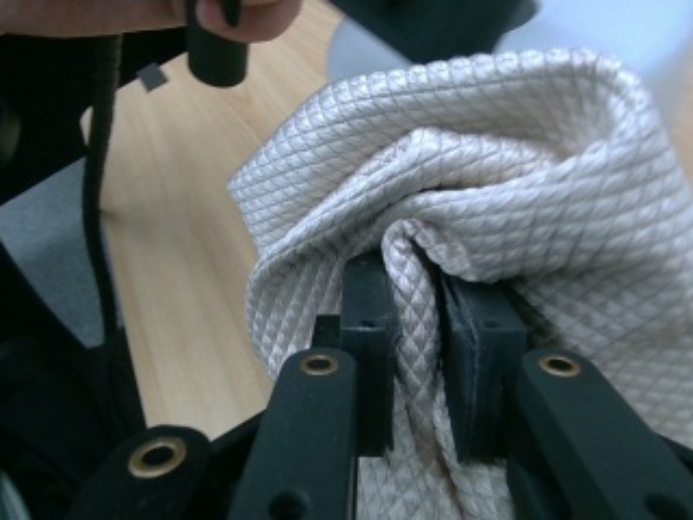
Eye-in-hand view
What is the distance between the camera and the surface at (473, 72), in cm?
7.1 cm
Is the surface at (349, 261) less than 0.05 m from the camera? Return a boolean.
false
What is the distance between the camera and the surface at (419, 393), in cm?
8.0 cm
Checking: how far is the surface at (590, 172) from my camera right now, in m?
0.067 m
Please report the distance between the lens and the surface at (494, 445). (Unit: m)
0.073 m
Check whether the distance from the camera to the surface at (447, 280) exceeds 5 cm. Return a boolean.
true
